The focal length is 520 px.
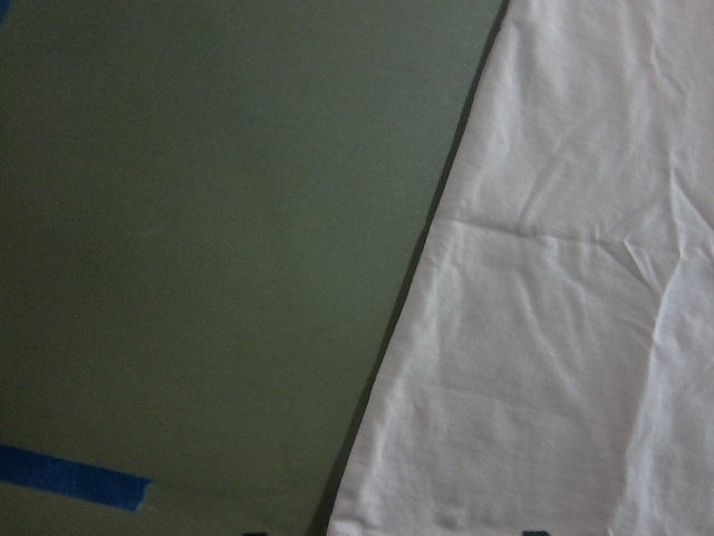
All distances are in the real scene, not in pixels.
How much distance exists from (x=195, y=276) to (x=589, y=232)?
5.87 inches

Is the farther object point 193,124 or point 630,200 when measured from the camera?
point 630,200

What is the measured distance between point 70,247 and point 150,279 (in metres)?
0.025

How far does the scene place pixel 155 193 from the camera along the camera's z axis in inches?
6.49

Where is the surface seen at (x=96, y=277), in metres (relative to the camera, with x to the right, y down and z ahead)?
(-0.080, 0.002, 0.159)

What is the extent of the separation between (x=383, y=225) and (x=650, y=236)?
11.4 cm

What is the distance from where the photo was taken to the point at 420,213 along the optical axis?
18.7 centimetres

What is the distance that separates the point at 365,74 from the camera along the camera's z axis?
18.5 cm

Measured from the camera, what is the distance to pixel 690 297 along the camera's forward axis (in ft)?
0.703

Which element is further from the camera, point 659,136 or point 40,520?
point 659,136

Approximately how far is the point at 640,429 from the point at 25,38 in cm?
25.6

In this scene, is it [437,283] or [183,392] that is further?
[437,283]

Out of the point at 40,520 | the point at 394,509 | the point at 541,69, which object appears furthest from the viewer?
the point at 541,69

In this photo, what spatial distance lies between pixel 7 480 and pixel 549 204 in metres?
0.203

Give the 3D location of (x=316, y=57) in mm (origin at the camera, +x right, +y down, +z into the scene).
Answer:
(-14, -74, 181)

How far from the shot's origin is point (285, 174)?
0.577 feet

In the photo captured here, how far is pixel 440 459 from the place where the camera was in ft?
0.600

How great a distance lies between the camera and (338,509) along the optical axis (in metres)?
0.173

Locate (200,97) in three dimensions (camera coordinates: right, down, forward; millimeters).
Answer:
(-52, -57, 170)

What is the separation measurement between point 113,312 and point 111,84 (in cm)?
7.2

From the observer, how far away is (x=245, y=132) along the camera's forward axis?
0.173 meters

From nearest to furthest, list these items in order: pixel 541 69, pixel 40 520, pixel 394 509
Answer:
pixel 40 520
pixel 394 509
pixel 541 69

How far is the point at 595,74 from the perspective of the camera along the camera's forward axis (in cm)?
21.0
